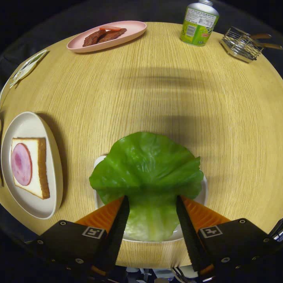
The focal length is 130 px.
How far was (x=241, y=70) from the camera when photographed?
17.5 centimetres

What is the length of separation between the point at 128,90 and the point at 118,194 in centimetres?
16.0

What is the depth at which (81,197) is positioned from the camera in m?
0.15

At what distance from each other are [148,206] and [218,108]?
6.98 inches

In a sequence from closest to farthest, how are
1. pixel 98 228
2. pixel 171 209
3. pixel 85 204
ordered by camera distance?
pixel 98 228, pixel 171 209, pixel 85 204

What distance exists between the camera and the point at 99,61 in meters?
0.20

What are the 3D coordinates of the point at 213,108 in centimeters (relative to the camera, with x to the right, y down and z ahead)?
(10.1, -5.5, 16.0)

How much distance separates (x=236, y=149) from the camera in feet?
0.47

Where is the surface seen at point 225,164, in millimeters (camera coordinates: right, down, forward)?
(111, 34, 142)

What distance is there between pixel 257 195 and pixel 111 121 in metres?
0.27

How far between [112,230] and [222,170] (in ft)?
0.49

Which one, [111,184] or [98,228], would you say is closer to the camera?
[98,228]

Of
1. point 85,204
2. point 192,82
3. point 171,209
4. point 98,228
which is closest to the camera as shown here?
point 98,228

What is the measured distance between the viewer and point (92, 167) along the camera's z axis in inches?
6.25

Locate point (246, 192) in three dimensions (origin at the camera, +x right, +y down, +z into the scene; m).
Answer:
(0.155, 0.088, 0.130)

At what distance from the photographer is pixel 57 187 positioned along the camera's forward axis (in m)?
0.14

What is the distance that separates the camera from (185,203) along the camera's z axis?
0.11 metres

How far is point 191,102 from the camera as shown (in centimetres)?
16.4

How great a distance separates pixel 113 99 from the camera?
174mm

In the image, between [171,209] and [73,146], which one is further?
[73,146]

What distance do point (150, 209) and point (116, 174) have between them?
6.0cm

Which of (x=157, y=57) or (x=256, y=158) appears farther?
(x=157, y=57)

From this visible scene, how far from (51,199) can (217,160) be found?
0.26 m
